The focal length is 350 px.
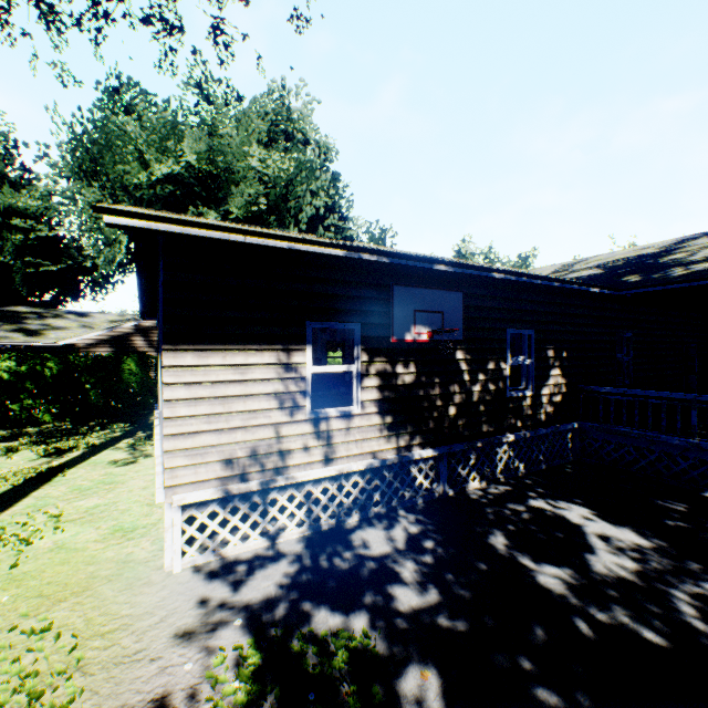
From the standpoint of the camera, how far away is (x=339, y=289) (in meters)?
6.15

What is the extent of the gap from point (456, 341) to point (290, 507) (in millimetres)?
4308

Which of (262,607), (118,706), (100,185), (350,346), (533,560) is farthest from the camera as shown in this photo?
(100,185)

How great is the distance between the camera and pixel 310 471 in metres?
5.84

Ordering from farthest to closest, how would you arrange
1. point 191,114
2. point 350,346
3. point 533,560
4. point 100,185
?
point 191,114 > point 100,185 > point 350,346 > point 533,560

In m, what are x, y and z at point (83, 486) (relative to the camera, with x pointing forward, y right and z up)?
(8.13, -6.21, -3.04)

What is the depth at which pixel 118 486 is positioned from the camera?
812 cm

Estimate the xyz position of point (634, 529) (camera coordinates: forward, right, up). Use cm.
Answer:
(604, 478, -299)

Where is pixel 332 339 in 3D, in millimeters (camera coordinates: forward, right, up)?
(17172, -1046, 724)

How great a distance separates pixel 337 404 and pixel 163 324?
30.9 feet

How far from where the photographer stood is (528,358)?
29.3 feet

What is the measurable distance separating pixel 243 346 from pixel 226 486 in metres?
2.08

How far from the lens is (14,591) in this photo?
4.56 metres

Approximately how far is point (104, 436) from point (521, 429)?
1393cm

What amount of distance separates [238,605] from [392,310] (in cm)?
478

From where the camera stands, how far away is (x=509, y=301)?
835 centimetres

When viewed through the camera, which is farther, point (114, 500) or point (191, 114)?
point (191, 114)

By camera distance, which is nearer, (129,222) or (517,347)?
(129,222)

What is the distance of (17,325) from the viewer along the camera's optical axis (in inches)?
739

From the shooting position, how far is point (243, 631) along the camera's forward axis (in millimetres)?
3893

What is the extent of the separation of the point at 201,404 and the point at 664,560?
707cm

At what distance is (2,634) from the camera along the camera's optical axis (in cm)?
387

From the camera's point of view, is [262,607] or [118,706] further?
[262,607]
